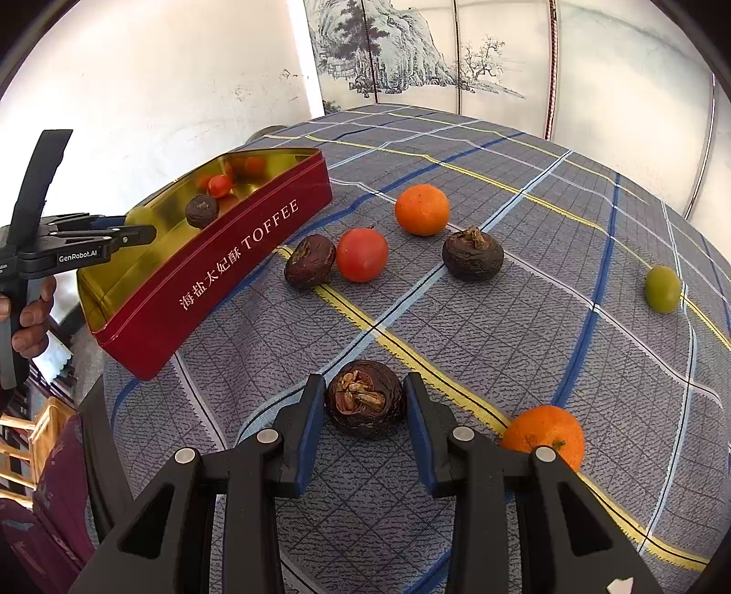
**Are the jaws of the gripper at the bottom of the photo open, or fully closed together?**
The jaws are open, with a dark round fruit between them.

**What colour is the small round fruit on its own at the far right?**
It is green.

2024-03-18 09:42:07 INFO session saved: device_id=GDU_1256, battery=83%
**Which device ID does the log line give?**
GDU_1256

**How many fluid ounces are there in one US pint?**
16 fluid ounces

**Depth of the plaid worktop at (526, 320) from the viewer? [inches] Tell me briefly.**
5.6 inches or so.

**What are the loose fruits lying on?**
A table with a patterned cloth

**The red fruit at (362, 255) from the plaid worktop at (526, 320), distance? [inches] Tell me briefly.**
Looks like 4.0 inches.

